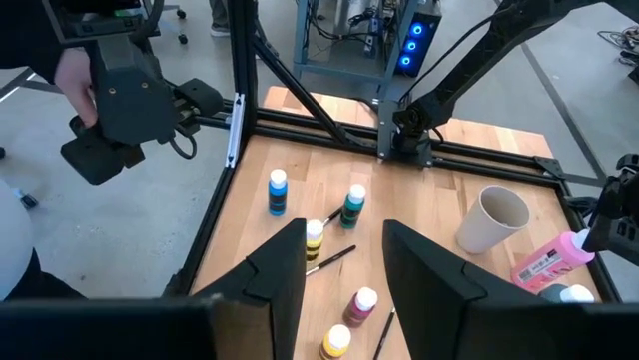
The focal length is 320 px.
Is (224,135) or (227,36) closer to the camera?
(224,135)

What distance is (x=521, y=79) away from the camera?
2.71 meters

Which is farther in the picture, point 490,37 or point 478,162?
point 478,162

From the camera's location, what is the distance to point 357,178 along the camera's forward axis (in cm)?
70.2

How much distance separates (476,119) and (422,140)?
1829 millimetres

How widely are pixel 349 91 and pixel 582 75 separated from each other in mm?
2266

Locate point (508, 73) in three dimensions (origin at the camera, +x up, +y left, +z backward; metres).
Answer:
(0.887, -1.629, -2.747)

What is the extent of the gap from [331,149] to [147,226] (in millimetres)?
1139

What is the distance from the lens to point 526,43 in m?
3.15

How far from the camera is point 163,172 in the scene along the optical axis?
1.68 meters

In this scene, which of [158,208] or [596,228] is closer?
[596,228]

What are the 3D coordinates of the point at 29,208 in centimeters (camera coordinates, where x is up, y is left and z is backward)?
(-14.1, 131.4, -146.4)

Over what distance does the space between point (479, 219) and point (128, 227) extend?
1.47 m

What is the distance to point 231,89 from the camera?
2.16 m

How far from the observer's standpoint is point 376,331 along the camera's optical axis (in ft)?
1.67

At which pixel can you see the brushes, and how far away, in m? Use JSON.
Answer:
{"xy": [329, 259], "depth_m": 0.569}

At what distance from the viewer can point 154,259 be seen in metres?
1.40

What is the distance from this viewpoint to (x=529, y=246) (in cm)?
64.1
